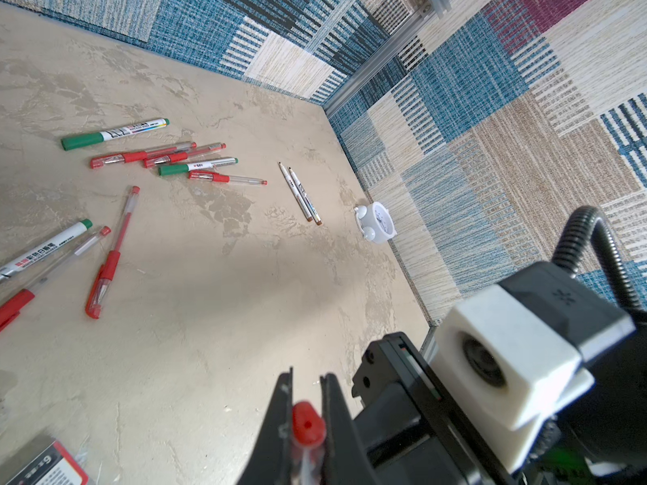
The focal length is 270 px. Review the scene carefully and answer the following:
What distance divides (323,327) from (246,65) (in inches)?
21.48

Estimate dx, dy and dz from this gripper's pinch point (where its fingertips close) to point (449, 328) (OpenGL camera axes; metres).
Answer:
(0.056, 0.016, -0.018)

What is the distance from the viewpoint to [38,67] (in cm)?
29.2

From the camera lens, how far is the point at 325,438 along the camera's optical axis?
7.0cm

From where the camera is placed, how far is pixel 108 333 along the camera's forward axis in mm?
256

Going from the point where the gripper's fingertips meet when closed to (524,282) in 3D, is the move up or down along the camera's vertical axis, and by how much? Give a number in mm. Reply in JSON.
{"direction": "up", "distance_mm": 35}

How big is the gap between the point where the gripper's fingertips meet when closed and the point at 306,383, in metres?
0.35

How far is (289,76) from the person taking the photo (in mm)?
684

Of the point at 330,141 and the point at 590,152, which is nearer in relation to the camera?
the point at 590,152

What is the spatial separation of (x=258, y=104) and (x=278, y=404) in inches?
24.81

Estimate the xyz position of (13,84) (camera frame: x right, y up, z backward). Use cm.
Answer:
(-33.3, 15.9, -26.8)

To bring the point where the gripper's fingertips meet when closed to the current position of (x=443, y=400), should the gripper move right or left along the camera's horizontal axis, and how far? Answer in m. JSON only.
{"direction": "right", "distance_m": 0.068}

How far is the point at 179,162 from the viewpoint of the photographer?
1.262 ft

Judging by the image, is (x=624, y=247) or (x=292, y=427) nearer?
(x=292, y=427)

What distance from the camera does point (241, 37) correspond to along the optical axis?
1.717 ft

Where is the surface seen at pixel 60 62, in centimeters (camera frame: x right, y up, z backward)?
(-32.6, 20.9, -31.2)

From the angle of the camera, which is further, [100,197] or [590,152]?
[590,152]

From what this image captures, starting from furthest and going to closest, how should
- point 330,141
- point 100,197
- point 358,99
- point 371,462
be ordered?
point 358,99 > point 330,141 > point 100,197 > point 371,462

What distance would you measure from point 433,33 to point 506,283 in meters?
0.83

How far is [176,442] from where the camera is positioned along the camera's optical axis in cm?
26.7

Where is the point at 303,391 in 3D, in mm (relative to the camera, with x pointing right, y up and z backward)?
(-30, -202, -398)

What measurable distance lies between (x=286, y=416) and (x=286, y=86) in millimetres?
777

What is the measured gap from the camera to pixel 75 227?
0.846ft

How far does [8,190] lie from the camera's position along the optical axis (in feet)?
0.78

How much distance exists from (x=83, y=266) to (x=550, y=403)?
35.6cm

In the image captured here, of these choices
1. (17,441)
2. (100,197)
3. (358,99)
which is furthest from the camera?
(358,99)

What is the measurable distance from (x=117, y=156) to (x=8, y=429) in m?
0.26
